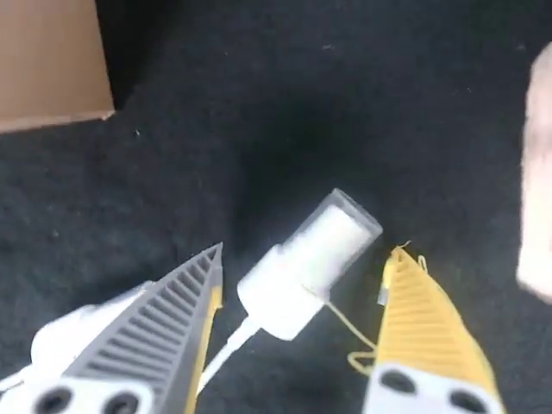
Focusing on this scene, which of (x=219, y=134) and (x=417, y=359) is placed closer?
(x=417, y=359)

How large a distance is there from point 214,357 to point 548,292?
0.117 metres

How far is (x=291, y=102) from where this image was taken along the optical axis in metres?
0.124

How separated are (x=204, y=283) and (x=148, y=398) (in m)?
0.042

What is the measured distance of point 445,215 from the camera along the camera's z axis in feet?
0.408

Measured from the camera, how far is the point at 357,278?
13.6 cm

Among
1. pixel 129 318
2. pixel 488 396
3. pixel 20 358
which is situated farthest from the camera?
pixel 20 358

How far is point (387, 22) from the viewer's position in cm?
11.5

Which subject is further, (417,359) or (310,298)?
(310,298)

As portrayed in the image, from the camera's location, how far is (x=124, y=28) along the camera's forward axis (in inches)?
5.11

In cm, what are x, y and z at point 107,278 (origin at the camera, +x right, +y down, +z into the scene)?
(-6.1, 2.9, 15.2)

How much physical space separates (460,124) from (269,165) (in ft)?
0.193

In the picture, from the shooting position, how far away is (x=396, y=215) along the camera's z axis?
0.128m

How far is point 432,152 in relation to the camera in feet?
0.393

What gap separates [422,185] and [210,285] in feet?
0.236

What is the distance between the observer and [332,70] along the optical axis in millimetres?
119

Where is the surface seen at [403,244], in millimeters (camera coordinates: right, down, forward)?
(45, 13, 129)

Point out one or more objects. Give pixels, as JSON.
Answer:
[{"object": "box", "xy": [51, 59]}]
